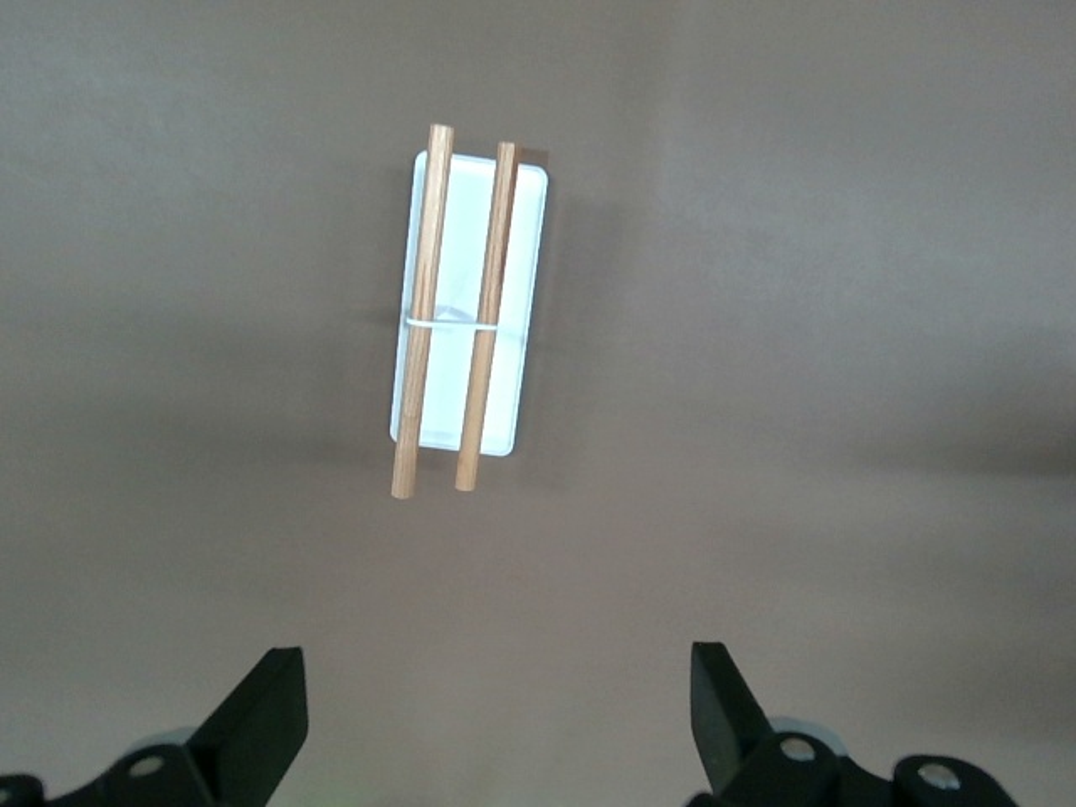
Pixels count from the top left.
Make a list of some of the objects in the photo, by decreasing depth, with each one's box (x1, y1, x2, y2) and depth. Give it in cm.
white plastic tray: [390, 151, 548, 456], 51.4 cm
wooden stick: [456, 143, 520, 491], 41.9 cm
wooden stick: [392, 124, 454, 499], 38.6 cm

